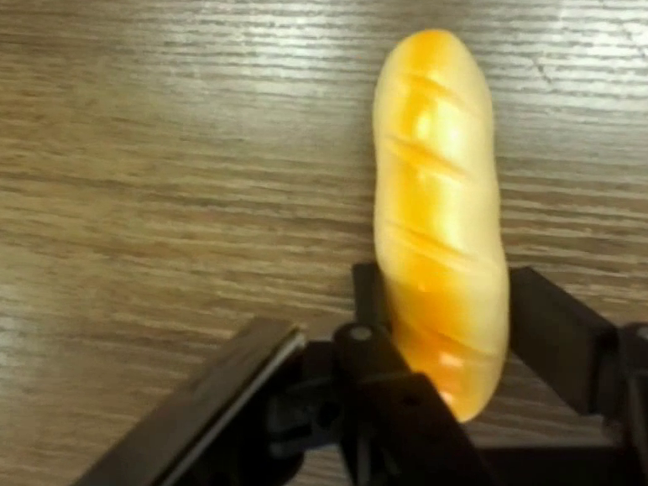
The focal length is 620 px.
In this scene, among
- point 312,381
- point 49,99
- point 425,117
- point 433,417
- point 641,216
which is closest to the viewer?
point 433,417

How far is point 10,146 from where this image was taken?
19.8 cm

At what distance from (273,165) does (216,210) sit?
0.86 inches

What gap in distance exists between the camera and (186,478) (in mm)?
88

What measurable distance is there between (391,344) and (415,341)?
0.106 ft

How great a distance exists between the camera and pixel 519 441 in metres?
0.175

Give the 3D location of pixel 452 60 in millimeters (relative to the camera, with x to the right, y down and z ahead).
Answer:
(32, -46, 153)

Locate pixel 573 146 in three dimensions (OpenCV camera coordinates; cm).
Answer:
(7.1, -2.7, 17.2)

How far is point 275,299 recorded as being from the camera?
0.186 metres

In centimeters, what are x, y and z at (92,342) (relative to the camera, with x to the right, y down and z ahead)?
(-7.2, 3.1, 19.7)

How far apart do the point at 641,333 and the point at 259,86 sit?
12.3cm

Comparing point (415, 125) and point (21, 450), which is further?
point (21, 450)

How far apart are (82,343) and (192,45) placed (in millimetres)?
99

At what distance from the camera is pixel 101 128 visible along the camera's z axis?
19.2 centimetres

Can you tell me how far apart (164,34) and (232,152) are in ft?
0.134

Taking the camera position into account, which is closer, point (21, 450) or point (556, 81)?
point (556, 81)

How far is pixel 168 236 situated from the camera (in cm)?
19.1

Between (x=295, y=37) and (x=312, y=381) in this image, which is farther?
(x=295, y=37)

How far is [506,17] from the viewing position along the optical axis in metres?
0.173

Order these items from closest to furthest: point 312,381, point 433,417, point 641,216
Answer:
point 433,417 → point 312,381 → point 641,216

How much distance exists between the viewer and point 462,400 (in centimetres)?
15.3

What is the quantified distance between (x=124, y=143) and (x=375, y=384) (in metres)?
0.126

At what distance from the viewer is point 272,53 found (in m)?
0.183
